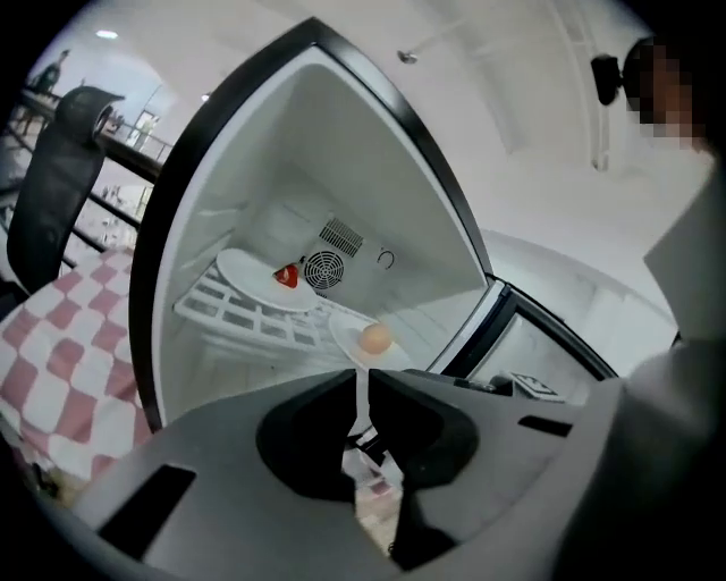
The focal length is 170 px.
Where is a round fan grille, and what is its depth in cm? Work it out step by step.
Location: (323, 267)
Endpoints: (304, 270), (343, 270)
Apparent span = 343 - 304 = 39 px
True span: about 7.6 cm
Depth = focal length * true span / apparent span = 170 * 7.6 / 39 = 33.1 cm
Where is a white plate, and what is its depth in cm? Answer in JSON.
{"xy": [241, 269], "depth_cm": 18.9}
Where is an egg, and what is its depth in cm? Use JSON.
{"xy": [374, 339], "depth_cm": 22.5}
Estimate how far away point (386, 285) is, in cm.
42.7
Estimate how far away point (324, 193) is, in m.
0.27
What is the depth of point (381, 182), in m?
0.16
